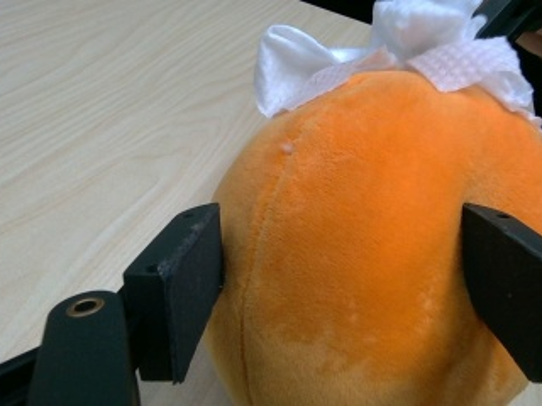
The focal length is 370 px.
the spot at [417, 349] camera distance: 8.0 centimeters.
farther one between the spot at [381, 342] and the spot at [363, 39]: The spot at [363, 39].
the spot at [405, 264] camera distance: 8.2 centimeters.
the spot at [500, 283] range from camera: 7.4 centimeters.
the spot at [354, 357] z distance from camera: 8.0 centimeters.
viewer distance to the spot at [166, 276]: 6.5 centimeters.
